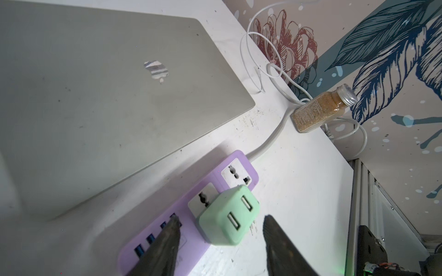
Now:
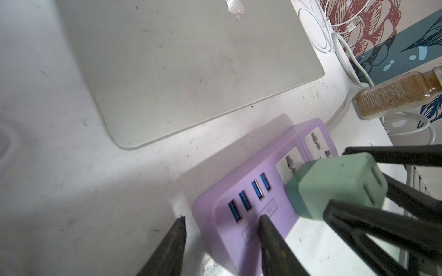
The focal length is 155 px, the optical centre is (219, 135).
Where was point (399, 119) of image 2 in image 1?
[339, 124]
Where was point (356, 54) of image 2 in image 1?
[294, 76]
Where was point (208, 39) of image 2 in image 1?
[131, 107]
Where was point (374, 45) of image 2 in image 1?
[305, 67]
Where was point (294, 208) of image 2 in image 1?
[204, 238]
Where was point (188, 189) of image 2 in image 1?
[112, 240]
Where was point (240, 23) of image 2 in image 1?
[164, 84]
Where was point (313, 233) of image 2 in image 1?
[248, 251]
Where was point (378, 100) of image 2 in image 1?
[307, 116]
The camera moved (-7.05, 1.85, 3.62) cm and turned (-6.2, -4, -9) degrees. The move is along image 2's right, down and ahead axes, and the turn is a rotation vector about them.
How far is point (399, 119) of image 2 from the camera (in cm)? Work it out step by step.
Match in image 1: (339, 124)
Lens distortion: small
With the camera's turn undone = (339, 124) rotated by (6.2, 4, 9) degrees = (360, 127)
Shift in x = 360 − 399 = -39 px
Pixels from centre = 360 − 219 = 141 px
Depth = (focal length × move right − pixels from centre × move ahead) ÷ shift = (155 × (-7.05) − 141 × 3.62) ÷ (-39) = (-1092.75 − 510.42) ÷ (-39) = -1603.17 ÷ (-39) = 41.1 cm
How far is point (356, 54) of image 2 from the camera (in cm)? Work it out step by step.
Match in image 1: (294, 76)
Lens distortion: small, but non-square pixels can throw off triangulation
Depth by eye ≈ 41.8 cm
